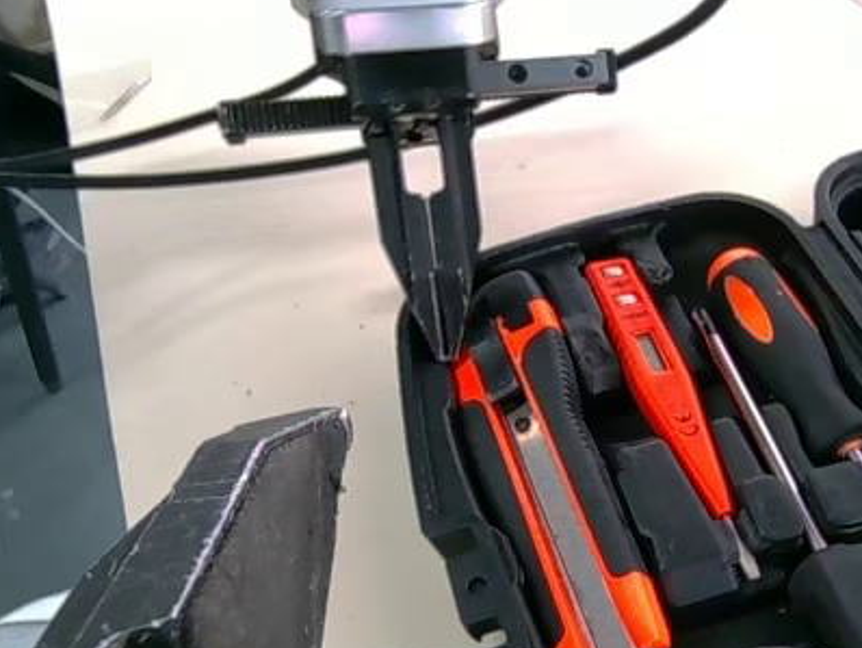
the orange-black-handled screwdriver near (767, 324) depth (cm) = 26.7
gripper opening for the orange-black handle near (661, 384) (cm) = 1.8
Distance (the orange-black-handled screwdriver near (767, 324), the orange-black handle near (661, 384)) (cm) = 3.9
